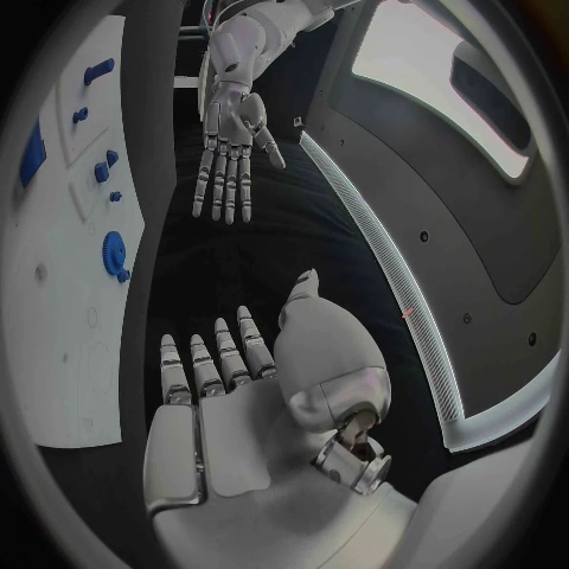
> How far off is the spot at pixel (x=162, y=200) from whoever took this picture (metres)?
approximately 0.454 m
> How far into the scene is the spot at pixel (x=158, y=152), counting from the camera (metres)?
approximately 0.340 m
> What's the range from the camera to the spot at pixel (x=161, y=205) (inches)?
approximately 17.7 in
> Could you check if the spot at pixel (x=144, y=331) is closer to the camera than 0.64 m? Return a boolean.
true
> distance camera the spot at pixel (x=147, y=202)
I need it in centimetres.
approximately 32.6 cm
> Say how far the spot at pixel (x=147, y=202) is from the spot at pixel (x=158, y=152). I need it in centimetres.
approximately 14.7 cm
